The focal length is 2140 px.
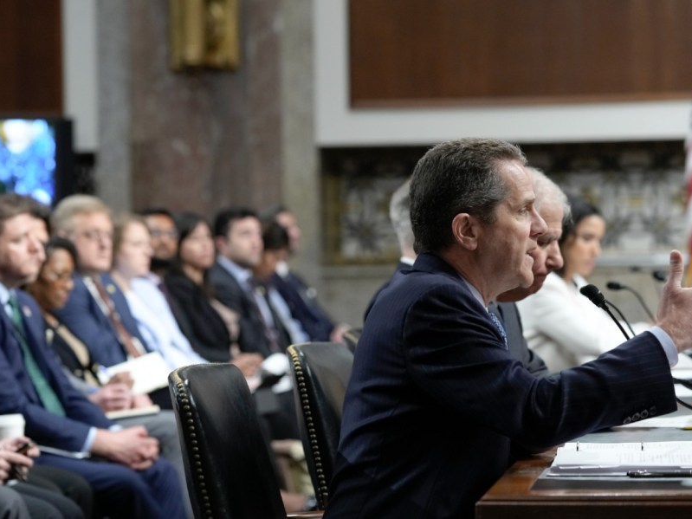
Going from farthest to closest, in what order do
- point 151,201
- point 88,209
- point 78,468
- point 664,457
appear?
point 151,201
point 88,209
point 78,468
point 664,457

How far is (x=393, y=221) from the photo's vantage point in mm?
7473

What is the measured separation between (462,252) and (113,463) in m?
3.98

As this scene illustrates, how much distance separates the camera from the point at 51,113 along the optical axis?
644 inches

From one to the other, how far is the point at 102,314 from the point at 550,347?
2425 mm

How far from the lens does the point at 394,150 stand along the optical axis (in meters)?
17.0

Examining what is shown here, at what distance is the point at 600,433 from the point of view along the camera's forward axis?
16.6ft

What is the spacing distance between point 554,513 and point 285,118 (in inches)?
522

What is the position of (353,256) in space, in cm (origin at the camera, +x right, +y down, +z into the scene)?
(6, -3, 1711)

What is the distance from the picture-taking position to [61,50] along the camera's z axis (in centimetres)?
1645

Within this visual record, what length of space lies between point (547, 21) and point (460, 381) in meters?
12.9

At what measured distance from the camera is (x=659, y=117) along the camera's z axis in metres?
16.1

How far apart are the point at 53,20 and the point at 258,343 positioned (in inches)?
193

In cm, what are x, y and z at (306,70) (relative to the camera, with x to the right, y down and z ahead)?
(-30, -144, 1634)

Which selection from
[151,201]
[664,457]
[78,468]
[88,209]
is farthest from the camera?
[151,201]

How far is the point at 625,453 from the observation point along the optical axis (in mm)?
4156

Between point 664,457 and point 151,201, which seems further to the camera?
point 151,201

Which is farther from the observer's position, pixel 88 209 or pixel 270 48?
pixel 270 48

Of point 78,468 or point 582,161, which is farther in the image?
point 582,161

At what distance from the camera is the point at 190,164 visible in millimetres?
16037

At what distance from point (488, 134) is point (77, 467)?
9231mm

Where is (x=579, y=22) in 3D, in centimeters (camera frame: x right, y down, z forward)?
(177, -180, 1621)

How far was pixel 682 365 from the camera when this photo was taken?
7705 mm
